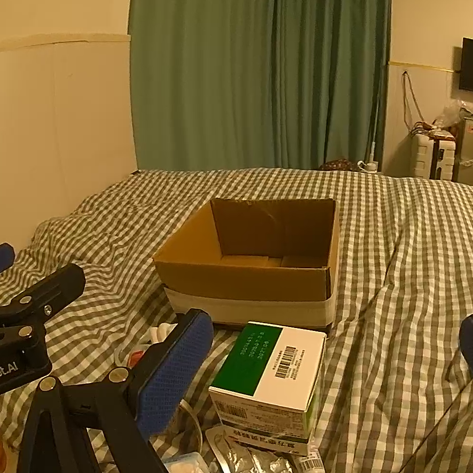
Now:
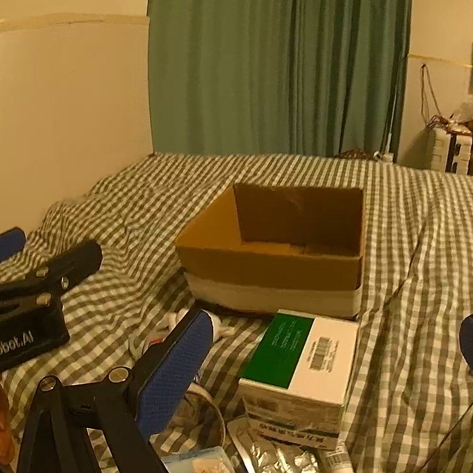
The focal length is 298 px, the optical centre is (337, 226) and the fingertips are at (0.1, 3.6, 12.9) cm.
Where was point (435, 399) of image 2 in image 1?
[409, 405]
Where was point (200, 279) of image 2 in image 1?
[179, 294]
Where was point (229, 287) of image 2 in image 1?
[207, 301]
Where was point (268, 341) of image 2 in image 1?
[237, 351]
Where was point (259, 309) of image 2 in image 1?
[234, 321]
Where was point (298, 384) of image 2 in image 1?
[264, 392]
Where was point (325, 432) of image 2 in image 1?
[296, 438]
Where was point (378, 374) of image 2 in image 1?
[351, 381]
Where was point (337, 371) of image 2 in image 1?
[302, 378]
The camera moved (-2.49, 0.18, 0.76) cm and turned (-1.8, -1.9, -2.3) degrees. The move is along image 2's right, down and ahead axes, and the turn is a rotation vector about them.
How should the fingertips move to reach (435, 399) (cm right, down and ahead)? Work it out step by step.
Same point in image 1: (409, 405)
Lens distortion: too large to triangulate
Depth ≈ 25.4 cm
Right of the camera ≈ 10.0 cm
Down from the camera ≈ 17.5 cm
Offset = (right, down, depth) - fingertips = (10.0, 17.5, 25.4) - (0.1, 3.6, 12.9) = (9.9, 13.9, 12.5) cm
Would closing now pinch that exact spot? no
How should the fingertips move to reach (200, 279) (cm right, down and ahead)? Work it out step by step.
Same point in image 1: (179, 294)
Lens distortion: too large to triangulate
Depth ≈ 33.2 cm
Right of the camera ≈ -16.7 cm
Down from the camera ≈ 6.5 cm
Offset = (right, down, depth) - fingertips = (-16.7, 6.5, 33.2) - (0.1, 3.6, 12.9) = (-16.8, 2.9, 20.3) cm
Would closing now pinch that exact spot? no
